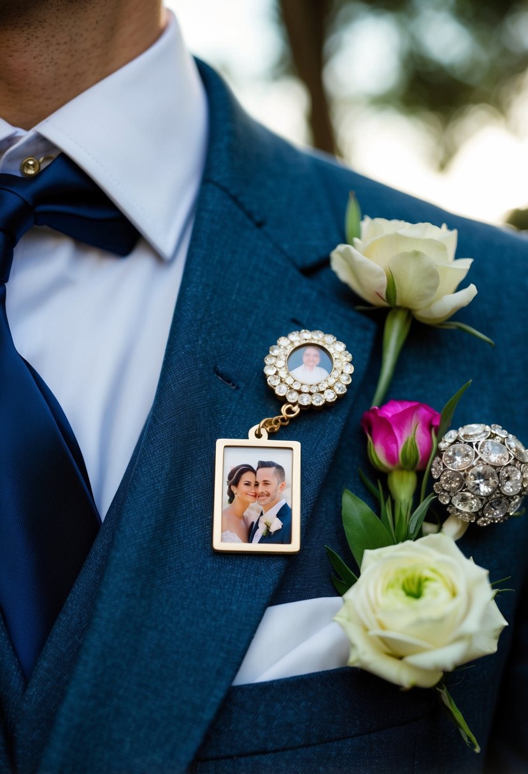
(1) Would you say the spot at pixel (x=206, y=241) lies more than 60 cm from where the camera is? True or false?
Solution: false
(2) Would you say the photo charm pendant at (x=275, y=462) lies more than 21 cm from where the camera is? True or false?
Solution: true
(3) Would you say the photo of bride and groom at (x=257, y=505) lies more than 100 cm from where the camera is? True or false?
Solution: false
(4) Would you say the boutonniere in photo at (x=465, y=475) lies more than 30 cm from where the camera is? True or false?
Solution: true
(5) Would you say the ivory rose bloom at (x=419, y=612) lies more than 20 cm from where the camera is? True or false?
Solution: true
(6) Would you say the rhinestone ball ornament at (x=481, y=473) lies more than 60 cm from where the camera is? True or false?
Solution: false
